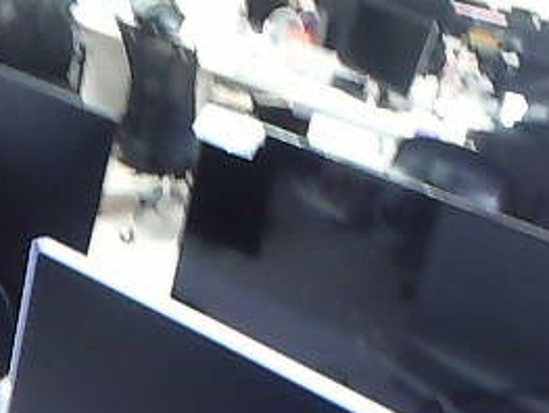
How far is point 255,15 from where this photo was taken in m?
4.30

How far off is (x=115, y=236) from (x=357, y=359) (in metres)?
2.71

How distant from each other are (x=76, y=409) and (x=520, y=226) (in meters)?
0.38

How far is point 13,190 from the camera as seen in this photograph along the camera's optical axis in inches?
38.85

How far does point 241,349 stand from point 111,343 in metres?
0.10

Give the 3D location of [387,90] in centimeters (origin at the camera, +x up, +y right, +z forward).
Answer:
(42.7, 41.6, 350.3)

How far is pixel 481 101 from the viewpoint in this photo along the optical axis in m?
3.78

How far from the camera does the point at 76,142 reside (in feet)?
3.08

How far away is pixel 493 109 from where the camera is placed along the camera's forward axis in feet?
11.98

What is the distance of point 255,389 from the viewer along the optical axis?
20.54 inches

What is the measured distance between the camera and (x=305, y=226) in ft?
2.82

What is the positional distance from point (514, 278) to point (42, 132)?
19.16 inches

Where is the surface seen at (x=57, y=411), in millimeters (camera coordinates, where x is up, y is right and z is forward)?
(-133, -140, 611)

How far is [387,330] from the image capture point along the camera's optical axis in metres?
0.83

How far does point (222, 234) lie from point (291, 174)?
0.10 meters

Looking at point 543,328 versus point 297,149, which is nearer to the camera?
point 543,328

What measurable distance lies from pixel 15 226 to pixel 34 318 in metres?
0.40

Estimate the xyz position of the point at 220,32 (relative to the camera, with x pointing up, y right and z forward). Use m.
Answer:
(0.729, -0.227, 3.990)

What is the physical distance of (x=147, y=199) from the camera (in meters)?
3.76

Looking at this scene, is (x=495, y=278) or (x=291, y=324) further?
(x=291, y=324)
